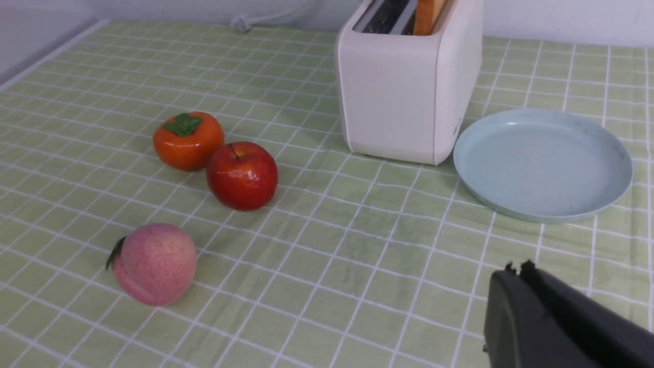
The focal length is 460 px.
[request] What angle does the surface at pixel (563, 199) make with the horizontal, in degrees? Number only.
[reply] 1
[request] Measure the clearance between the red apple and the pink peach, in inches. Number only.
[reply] 2.7
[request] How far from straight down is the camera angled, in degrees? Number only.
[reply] 48
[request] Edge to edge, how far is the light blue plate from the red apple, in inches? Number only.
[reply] 8.3
